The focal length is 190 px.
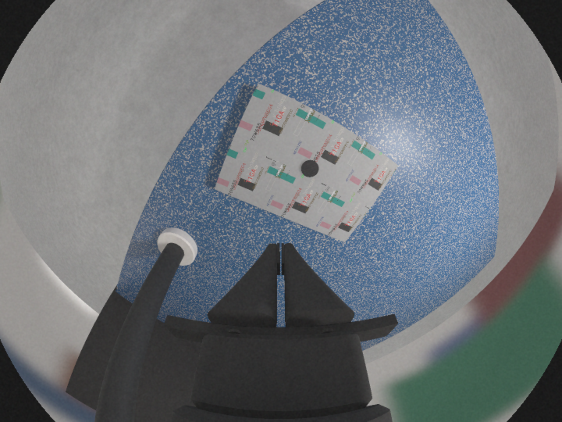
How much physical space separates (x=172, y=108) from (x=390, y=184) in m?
1.02

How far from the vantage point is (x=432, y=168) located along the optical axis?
289 millimetres

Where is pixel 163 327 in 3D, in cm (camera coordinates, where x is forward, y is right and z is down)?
(55.1, -45.5, 45.2)

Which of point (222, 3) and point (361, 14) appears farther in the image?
point (222, 3)

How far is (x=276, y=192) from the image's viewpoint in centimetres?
29.0

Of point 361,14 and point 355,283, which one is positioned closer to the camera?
point 361,14

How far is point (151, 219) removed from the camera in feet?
1.09

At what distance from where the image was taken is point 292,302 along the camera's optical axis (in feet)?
0.22

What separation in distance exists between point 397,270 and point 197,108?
1054 mm

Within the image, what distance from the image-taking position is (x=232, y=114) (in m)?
0.25

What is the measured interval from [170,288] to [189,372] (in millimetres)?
396

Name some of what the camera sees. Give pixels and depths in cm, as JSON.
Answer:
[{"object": "coin", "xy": [310, 168], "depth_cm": 27.0}, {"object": "book", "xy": [282, 155], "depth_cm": 26.2}]

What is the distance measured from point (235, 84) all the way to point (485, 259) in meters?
1.04

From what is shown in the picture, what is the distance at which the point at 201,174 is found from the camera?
0.29 m

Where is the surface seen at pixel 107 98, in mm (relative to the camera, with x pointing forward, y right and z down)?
(685, -1069, -694)

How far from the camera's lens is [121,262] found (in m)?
1.35

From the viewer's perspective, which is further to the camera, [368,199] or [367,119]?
[368,199]

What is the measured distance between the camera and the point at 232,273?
406mm
